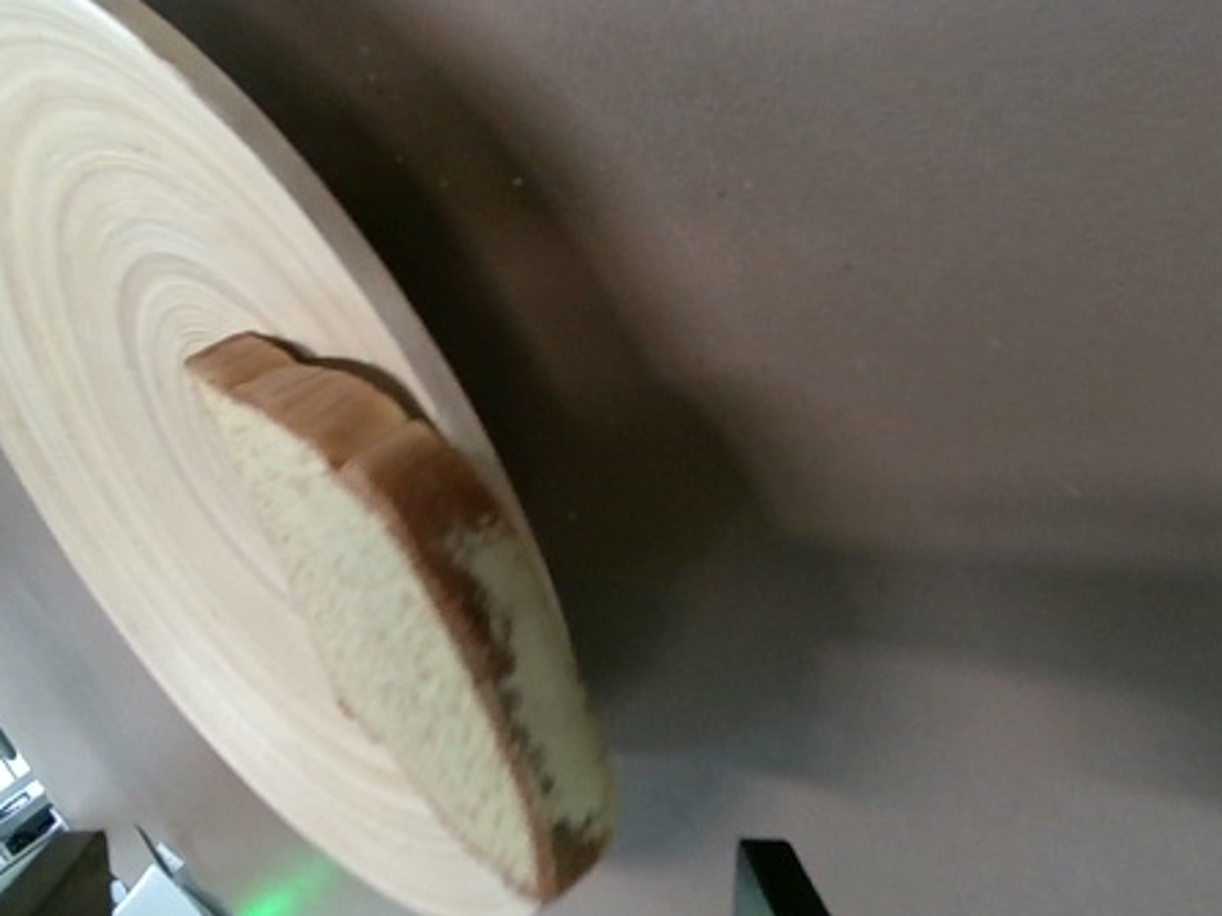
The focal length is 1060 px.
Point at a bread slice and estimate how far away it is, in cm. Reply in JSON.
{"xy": [419, 586], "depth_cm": 17.4}
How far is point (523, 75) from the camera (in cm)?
18.6
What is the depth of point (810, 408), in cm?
17.9
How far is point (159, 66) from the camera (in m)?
0.19
